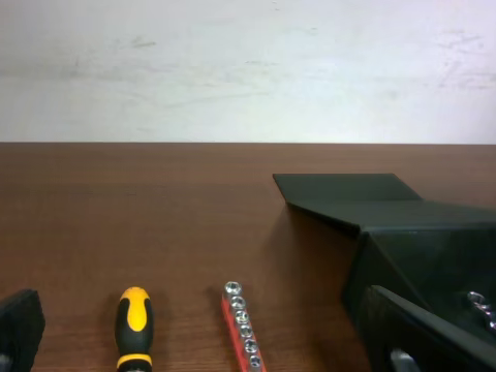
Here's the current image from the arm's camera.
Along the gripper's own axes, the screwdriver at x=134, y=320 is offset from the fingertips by 5.1 cm to the left, 12.9 cm down and 11.1 cm forward.
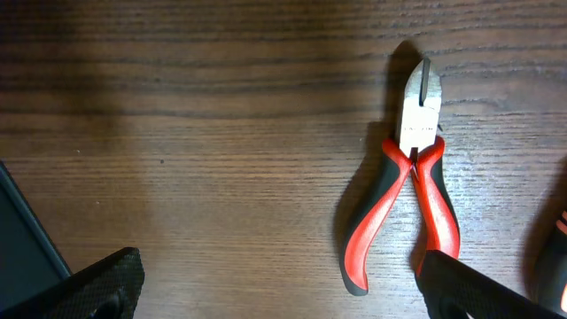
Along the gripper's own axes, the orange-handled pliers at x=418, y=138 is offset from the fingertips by 4.9 cm to the right, 3.5 cm up and 2.4 cm forward.
